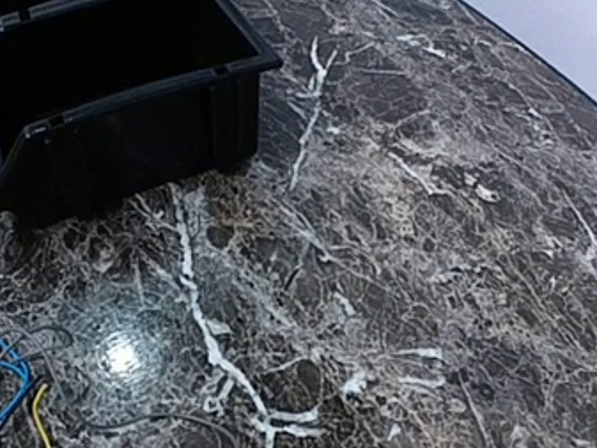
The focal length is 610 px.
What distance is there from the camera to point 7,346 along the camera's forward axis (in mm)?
286

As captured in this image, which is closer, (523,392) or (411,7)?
(523,392)

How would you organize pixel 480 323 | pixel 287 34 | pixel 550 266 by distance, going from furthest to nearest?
pixel 287 34, pixel 550 266, pixel 480 323

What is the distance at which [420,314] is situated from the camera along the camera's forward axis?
1.049 ft

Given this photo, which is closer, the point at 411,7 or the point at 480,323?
the point at 480,323

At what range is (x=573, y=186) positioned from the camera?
1.298 ft

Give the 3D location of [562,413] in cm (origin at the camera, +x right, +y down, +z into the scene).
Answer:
(13.9, 9.7, 28.7)

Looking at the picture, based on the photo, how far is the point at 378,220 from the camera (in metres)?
0.359

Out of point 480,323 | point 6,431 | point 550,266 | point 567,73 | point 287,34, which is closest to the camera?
point 6,431

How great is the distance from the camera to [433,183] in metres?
0.384

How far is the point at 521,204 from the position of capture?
380 millimetres

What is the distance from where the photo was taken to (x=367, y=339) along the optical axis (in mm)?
307

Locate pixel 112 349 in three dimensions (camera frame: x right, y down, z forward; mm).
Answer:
(-94, 62, 291)

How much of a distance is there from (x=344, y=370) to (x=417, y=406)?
0.132ft

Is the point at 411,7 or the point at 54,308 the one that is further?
the point at 411,7

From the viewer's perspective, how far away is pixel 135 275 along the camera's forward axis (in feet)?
1.052

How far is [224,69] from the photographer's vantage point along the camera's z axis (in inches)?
12.36

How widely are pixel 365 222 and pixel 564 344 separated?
0.445ft

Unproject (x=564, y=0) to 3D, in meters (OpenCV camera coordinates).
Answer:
(0.235, -0.202, 0.483)

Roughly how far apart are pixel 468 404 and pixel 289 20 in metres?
0.346

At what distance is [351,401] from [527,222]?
172 millimetres

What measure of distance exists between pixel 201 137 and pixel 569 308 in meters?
0.236

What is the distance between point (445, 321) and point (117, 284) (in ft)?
0.583
